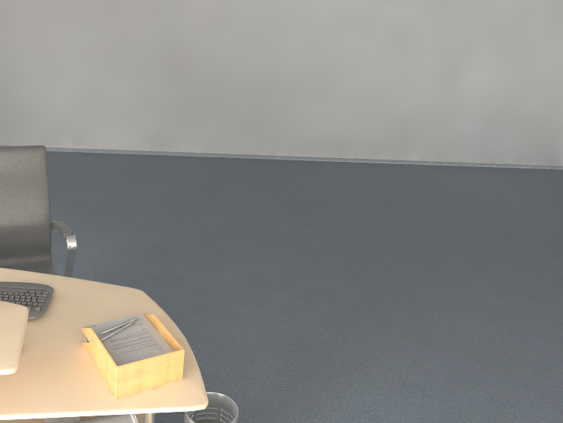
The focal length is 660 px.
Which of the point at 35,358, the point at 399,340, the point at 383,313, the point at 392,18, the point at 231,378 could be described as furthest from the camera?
the point at 392,18

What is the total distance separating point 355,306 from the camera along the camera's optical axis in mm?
4135

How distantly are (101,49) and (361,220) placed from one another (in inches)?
109

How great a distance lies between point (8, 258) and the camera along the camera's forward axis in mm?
3066

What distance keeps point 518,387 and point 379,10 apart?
3.98m

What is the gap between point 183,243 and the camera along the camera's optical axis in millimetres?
4638

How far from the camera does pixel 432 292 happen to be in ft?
14.6

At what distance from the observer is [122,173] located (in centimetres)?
578

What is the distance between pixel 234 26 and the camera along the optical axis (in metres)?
6.06

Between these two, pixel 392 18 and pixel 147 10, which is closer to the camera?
pixel 147 10

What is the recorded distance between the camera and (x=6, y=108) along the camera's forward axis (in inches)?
231

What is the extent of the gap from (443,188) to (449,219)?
30.9 inches

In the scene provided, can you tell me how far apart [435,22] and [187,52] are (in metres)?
2.43

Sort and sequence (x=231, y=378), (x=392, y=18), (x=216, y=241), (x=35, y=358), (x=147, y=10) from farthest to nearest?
(x=392, y=18) > (x=147, y=10) > (x=216, y=241) > (x=231, y=378) > (x=35, y=358)

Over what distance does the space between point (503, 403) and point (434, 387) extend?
13.6 inches

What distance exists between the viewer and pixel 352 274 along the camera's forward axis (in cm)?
452

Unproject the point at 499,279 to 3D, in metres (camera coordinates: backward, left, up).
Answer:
(-4.74, -1.54, -0.48)

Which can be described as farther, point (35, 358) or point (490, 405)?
point (490, 405)

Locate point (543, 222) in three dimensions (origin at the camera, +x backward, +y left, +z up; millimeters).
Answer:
(-5913, -2295, -96)

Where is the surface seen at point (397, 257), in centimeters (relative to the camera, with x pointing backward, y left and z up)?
(-488, -85, -34)

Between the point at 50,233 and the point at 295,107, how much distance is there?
3818mm

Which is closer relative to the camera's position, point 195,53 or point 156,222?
point 156,222

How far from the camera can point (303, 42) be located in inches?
247
